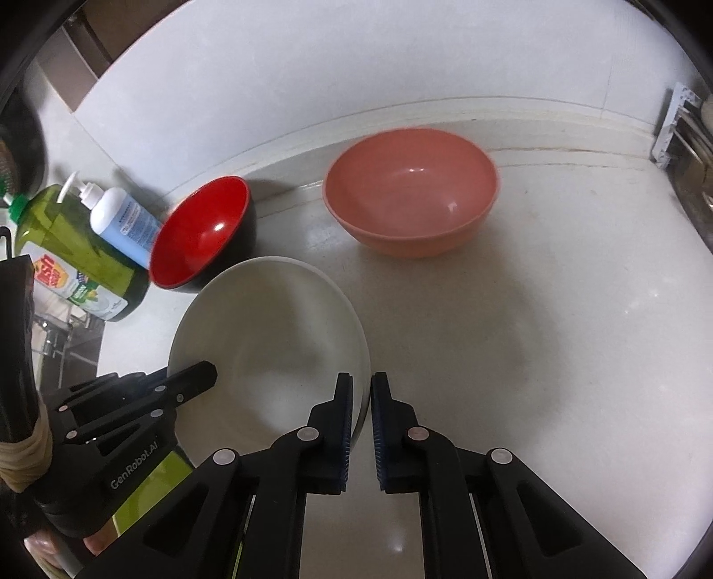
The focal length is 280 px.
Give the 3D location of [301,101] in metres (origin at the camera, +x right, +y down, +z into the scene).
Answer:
(-0.054, -0.188, 0.196)

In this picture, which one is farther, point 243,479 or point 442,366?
point 442,366

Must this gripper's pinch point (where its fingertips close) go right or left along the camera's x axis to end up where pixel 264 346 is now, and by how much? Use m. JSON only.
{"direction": "left", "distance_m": 0.063}

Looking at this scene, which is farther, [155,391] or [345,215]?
[345,215]

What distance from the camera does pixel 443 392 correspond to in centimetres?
16.2

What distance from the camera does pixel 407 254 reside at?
0.177 metres

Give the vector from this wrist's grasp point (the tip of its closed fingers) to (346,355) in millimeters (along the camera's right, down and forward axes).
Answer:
(-10, -8, 27)

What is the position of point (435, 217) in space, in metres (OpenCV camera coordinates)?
(0.059, -0.070, 0.202)

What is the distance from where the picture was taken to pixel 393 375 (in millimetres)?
174

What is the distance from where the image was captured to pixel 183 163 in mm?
228

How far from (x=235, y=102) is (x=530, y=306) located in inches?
11.92

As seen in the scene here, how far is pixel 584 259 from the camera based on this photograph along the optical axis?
0.169 m

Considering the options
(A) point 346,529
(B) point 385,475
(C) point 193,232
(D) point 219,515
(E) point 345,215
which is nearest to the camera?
(D) point 219,515

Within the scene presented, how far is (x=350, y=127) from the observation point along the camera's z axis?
0.224 m

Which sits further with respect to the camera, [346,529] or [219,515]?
[346,529]

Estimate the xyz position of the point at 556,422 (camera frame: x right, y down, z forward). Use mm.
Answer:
(126, 75, 132)

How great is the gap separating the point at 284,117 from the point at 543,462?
0.347 meters

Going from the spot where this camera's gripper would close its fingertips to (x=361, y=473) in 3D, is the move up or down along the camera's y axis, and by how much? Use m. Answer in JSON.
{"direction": "down", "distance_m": 0.070}

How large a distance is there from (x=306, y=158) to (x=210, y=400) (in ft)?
0.762

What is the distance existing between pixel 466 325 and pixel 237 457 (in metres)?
0.157

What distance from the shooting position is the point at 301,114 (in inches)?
8.24

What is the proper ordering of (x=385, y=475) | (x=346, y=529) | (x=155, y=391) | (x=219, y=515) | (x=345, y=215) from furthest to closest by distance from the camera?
(x=345, y=215), (x=346, y=529), (x=155, y=391), (x=385, y=475), (x=219, y=515)

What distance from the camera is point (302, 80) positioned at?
176mm

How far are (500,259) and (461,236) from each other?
2.10 inches

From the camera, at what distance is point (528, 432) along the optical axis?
0.136 m

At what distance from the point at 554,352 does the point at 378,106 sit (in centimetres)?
25.5

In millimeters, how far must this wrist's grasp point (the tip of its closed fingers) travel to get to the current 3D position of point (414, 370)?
55
